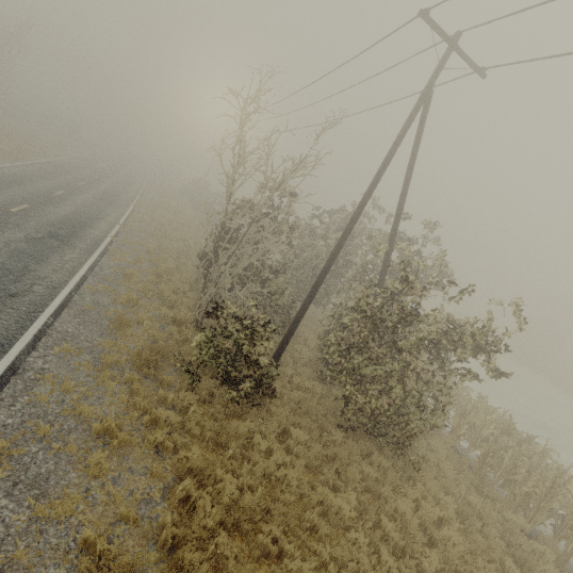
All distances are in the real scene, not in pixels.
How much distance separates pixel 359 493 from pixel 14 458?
703 centimetres

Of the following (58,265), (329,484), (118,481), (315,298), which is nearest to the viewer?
(118,481)

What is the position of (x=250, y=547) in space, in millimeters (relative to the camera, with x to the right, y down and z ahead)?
(-602, 4588, 6122)

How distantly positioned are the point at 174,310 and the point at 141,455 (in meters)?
6.57

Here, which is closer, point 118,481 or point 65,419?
point 118,481

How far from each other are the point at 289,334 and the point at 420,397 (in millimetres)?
4760

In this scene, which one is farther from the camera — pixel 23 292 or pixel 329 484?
pixel 23 292

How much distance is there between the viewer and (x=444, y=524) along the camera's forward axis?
8.68 m

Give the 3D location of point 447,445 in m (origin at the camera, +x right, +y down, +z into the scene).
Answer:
(5.93, 5.82, 12.22)

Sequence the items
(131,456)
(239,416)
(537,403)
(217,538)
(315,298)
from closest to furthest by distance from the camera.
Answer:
(217,538), (131,456), (239,416), (315,298), (537,403)

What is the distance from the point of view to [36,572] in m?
4.68

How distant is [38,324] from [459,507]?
11912 millimetres

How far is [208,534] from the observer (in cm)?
568

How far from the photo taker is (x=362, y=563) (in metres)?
6.51

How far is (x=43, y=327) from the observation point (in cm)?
913

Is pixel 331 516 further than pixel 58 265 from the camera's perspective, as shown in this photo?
No

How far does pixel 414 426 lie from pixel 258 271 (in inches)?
352

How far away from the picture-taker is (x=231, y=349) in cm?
945

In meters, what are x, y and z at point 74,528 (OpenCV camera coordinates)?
(-3.11, 3.57, 5.30)

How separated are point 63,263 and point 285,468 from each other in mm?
10591

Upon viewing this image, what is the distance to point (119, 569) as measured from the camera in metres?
4.57

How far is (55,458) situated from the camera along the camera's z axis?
6.19m
